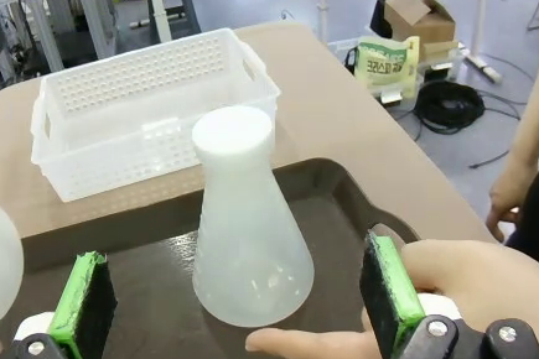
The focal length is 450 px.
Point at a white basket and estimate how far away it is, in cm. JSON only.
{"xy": [113, 119], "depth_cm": 63.4}
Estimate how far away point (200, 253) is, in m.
0.329
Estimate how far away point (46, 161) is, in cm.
45.1
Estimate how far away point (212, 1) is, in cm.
351.4
